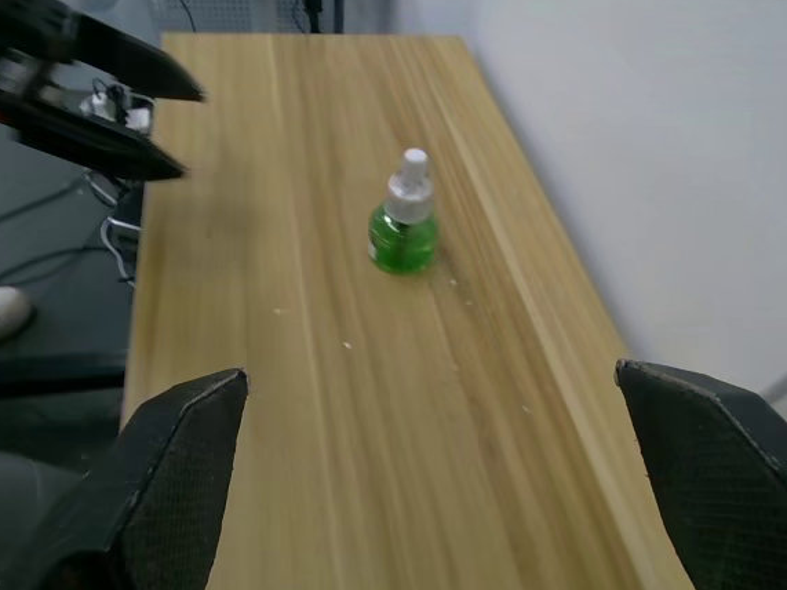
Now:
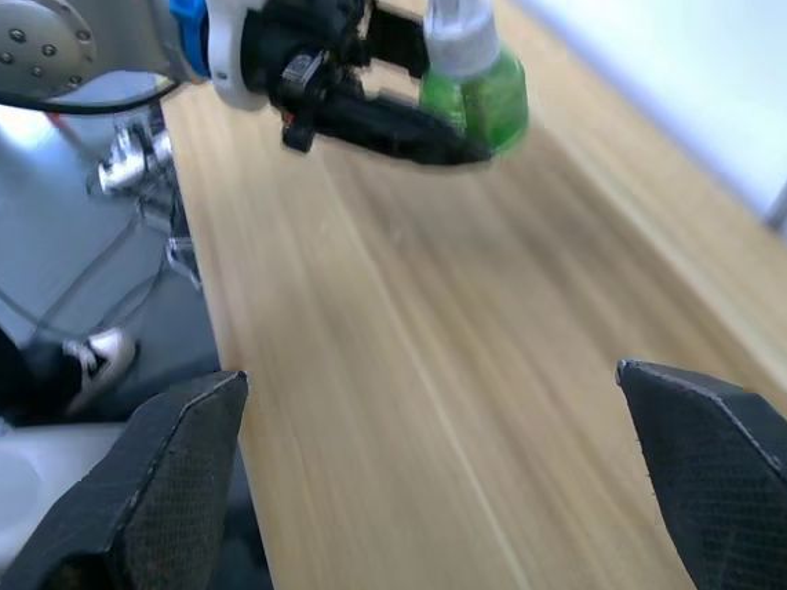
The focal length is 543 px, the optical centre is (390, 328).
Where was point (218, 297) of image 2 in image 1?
[141, 367]
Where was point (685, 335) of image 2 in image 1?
[588, 565]
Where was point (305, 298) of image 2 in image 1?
hidden
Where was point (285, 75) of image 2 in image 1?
moved
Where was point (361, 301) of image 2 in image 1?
[290, 424]
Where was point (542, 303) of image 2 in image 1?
[465, 487]
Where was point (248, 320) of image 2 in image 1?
hidden
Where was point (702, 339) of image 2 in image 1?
[601, 575]
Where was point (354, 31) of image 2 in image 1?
moved
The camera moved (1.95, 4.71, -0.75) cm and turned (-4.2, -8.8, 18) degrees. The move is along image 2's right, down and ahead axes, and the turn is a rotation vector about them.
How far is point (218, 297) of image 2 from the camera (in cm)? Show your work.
Same point in image 1: (141, 367)
Lens distortion: small
Corrected for the turn = (141, 367) rotated by (4.2, 8.8, -18) degrees = (252, 385)
Shift in y = 385 - 297 = 88 px
Pixels from centre = 385 - 328 = 57 px
Depth = (focal length · move down - pixels from centre · move ahead) / shift = (543 · 4.71 - 57 · (-0.75)) / 88 = (2557.53 - (-42.75)) / 88 = 2600.28 / 88 = 29.5 cm
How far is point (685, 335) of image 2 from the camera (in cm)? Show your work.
Same point in image 1: (588, 565)
Lens distortion: small
Corrected for the turn = (588, 565) rotated by (4.2, 8.8, -18) degrees = (744, 447)
Shift in y = 447 - 335 = 112 px
Pixels from centre = 447 - 328 = 119 px
Depth = (focal length · move down - pixels from centre · move ahead) / shift = (543 · 4.71 - 119 · (-0.75)) / 112 = (2557.53 - (-89.25)) / 112 = 2646.78 / 112 = 23.6 cm
